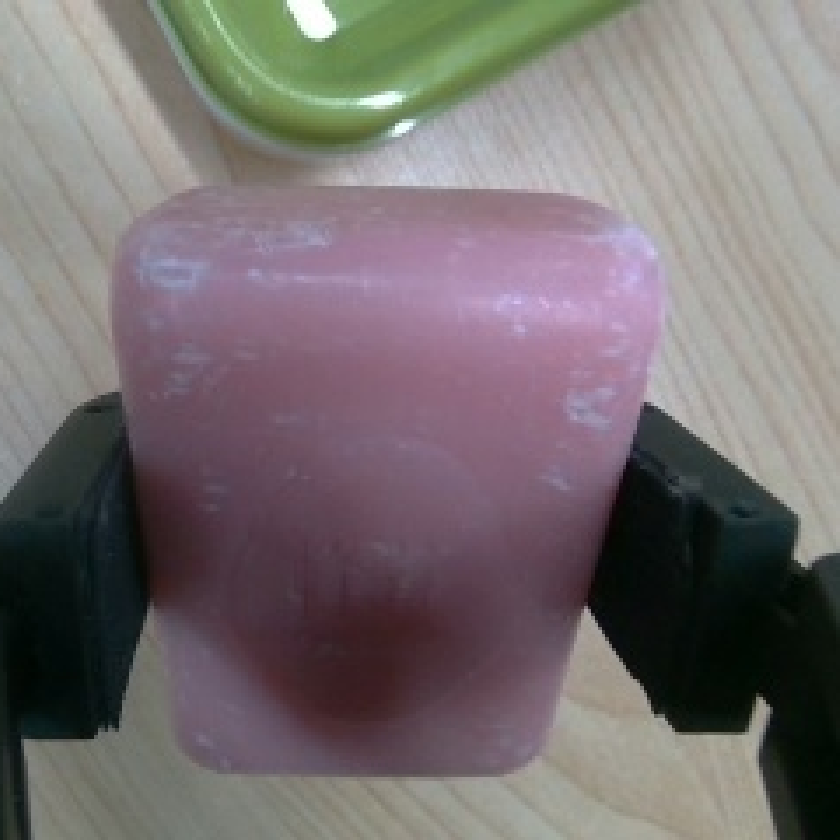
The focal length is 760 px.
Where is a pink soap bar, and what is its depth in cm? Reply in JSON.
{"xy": [386, 341], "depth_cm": 6.0}
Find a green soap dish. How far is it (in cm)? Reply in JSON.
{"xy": [320, 75], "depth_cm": 10.1}
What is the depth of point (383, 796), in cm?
17.1
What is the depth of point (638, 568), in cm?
7.2
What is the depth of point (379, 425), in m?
0.064
